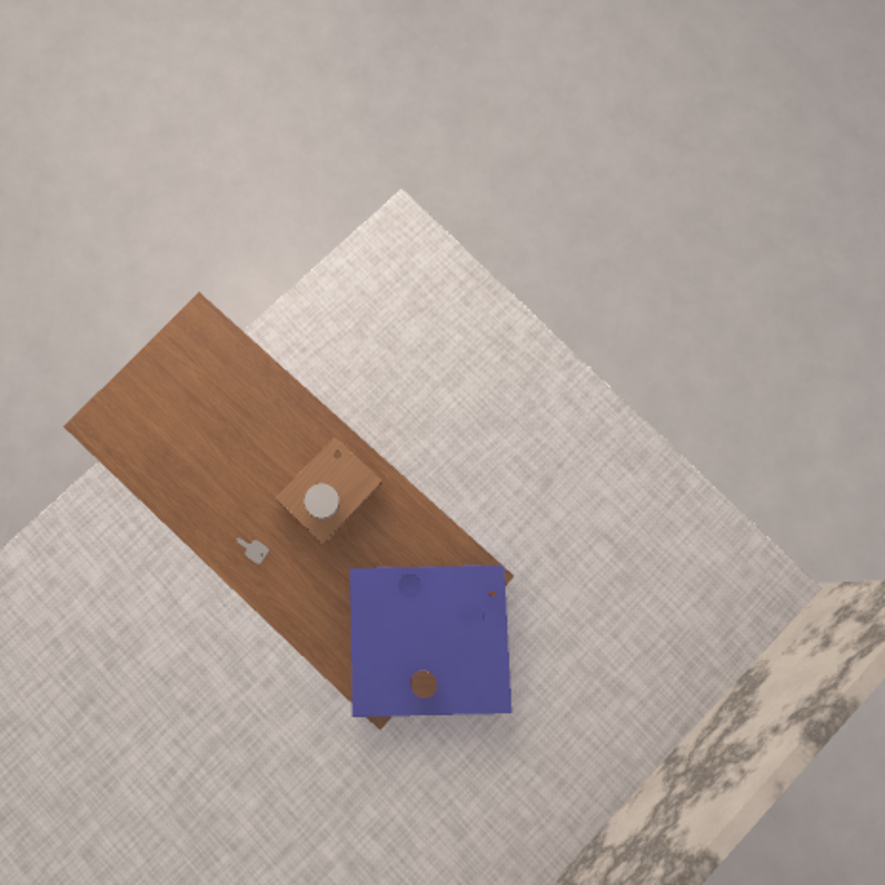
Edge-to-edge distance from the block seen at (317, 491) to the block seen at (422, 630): 0.049 m
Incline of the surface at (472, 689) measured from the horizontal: 0 deg
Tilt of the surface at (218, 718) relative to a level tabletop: 0 deg
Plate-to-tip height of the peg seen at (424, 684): 0.019 m
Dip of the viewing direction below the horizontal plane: 78 deg
